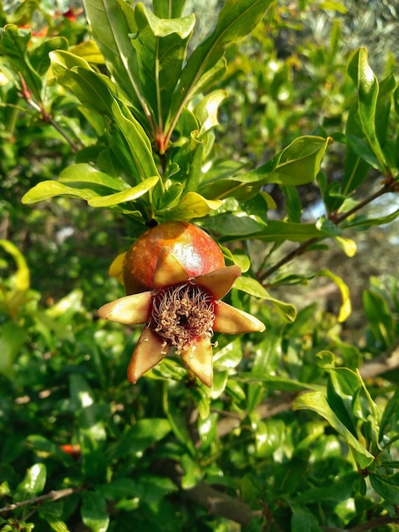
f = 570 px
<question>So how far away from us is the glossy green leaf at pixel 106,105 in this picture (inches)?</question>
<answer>Approx. 8.3in</answer>
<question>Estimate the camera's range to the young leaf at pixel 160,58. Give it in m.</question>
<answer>Approx. 0.215m</answer>
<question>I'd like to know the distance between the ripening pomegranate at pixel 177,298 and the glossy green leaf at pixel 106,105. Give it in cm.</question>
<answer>Approx. 7.6cm</answer>
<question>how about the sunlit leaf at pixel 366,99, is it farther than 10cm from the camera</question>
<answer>Yes</answer>
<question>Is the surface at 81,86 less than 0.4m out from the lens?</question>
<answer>Yes</answer>
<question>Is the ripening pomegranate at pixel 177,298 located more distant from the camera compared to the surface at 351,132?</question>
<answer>No</answer>
